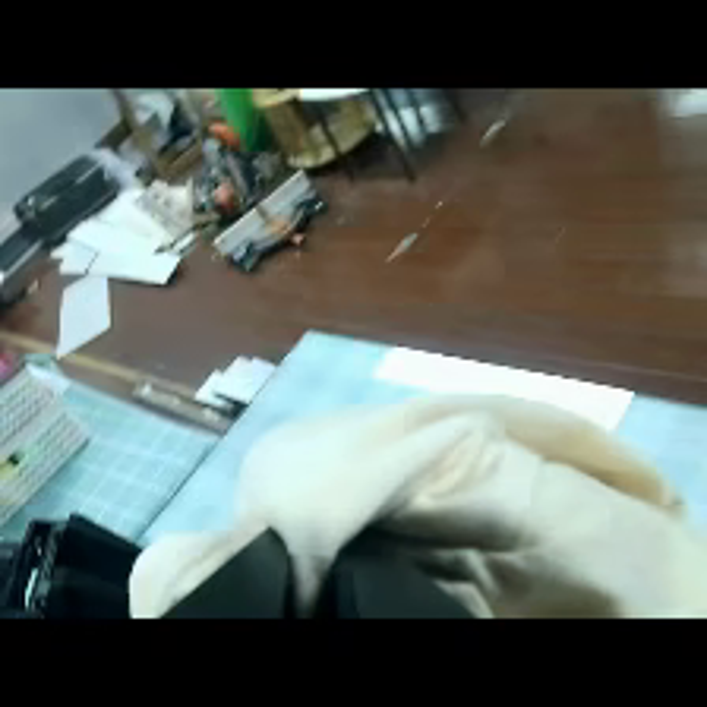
the surface at (645, 443) distance to camera: 65 cm
which farther the surface at (67, 449) vs the surface at (680, 471): the surface at (67, 449)
the surface at (601, 402) camera depth: 70 cm
the surface at (42, 456) camera distance: 104 cm
depth at the surface at (680, 433): 64 cm
the surface at (48, 396) camera distance: 103 cm
